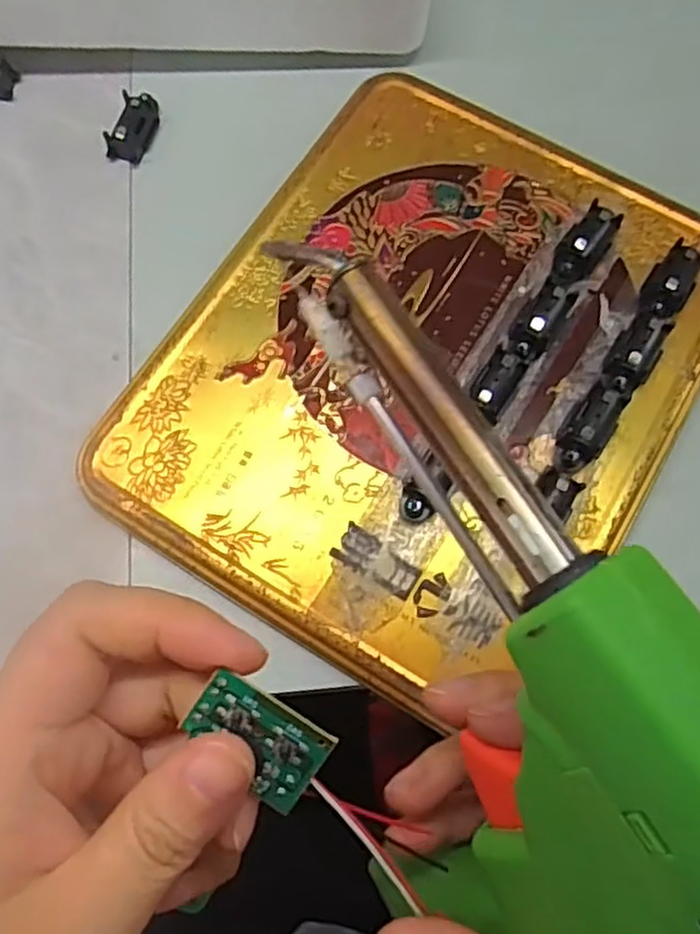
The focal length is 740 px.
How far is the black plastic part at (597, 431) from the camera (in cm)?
27.9
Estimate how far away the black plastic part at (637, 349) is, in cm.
28.8
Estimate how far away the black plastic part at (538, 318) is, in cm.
29.0
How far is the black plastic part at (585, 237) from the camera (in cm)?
30.0
